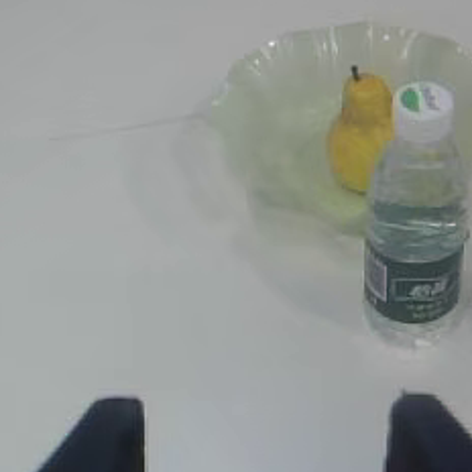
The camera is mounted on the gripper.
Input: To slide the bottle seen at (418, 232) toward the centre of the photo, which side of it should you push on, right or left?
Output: Right
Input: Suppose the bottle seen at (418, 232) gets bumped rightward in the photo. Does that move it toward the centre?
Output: No
